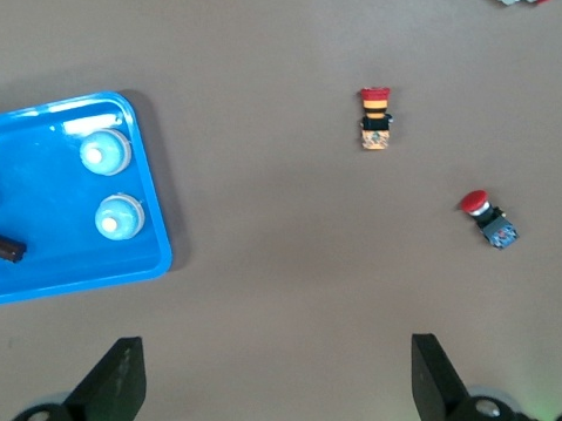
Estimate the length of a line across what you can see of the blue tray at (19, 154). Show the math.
Physical span ≈ 26.2 cm
Edge pixels: (23, 109), (63, 292)
Span in pixels = √((63 − 23)² + (292 − 109)²) = 187 px
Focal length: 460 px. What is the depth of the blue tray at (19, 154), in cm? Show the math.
Depth = focal length × physical span ÷ span in pixels = 460 × 26.2 ÷ 187 = 64.4 cm
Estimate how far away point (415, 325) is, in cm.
65.2
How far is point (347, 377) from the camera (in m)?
0.68
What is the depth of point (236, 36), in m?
0.59
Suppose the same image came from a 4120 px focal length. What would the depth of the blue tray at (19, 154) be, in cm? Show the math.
Depth = focal length × physical span ÷ span in pixels = 4120 × 26.2 ÷ 187 = 577.2 cm
